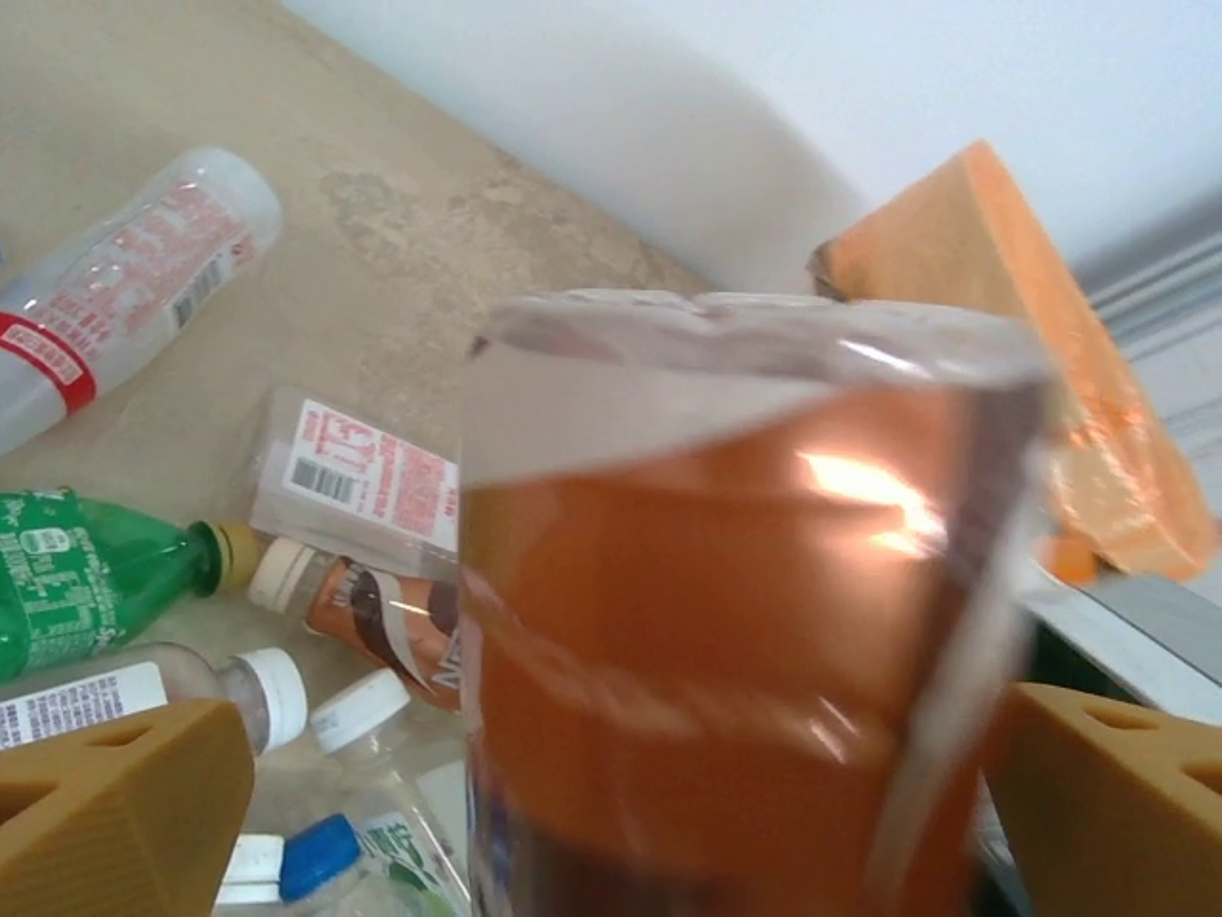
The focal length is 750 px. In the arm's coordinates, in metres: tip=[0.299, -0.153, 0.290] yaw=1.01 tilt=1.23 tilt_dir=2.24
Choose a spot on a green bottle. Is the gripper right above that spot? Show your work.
Green bottle: pixel (90, 572)
Where the gripper would land: (52, 893)
Error right in the picture ≈ -0.037 m (as if seen from straight overhead; perspective puts the point's pixel right of the landing spot)
Error up in the picture ≈ 0.094 m
Picture right, in the arm's axes = (cos(yaw), sin(yaw)) = (cos(1.01), sin(1.01)) = (0.532, 0.847)
Picture up, in the arm's axes = (-sin(yaw), cos(yaw)) = (-0.847, 0.532)
Move = error right × picture right + error up × picture up = -0.037 × (0.532, 0.847) + 0.094 × (-0.847, 0.532) = (-0.099, 0.019) m
Target = tip + move = (0.299, -0.153) + (-0.099, 0.019) = (0.200, -0.134) m
Length of the move = √((-0.099)² + 0.019²) = 0.101 m
Lined up (within 0.02 m)? 0.101 ≥ 0.02, so no
